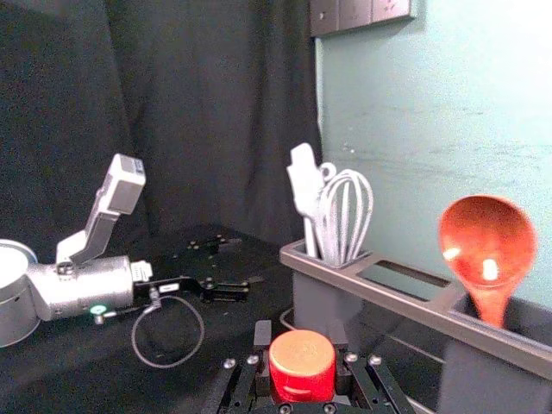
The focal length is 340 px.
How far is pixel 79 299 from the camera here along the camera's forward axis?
1.122 feet

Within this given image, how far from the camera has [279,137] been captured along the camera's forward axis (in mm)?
918

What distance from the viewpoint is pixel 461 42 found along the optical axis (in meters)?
0.664

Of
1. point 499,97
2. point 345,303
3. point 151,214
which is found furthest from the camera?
point 151,214

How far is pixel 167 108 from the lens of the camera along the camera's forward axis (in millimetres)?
780

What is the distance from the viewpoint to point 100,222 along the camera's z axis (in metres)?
0.315

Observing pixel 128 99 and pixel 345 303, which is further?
pixel 128 99

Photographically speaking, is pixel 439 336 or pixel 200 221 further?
pixel 200 221

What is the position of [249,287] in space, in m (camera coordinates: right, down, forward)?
(-0.031, 0.097, 0.413)

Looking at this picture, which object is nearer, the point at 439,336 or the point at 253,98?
the point at 439,336

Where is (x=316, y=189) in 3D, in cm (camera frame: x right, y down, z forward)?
(3.8, -1.7, 31.4)

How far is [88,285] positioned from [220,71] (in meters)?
0.619

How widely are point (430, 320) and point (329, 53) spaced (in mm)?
802

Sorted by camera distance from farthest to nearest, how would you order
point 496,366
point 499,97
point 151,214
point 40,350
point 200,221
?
1. point 200,221
2. point 151,214
3. point 499,97
4. point 40,350
5. point 496,366

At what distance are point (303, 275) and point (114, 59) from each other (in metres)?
0.631

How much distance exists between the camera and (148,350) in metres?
0.438

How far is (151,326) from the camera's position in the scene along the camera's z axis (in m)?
0.481

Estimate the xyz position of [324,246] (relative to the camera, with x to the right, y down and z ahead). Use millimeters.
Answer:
(46, 36, 317)

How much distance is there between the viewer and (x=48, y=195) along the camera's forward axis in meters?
0.717

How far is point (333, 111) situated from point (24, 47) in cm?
68.4

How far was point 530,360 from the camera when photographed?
0.626 ft

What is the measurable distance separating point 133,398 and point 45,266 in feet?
0.557

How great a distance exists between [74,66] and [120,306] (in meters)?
0.534
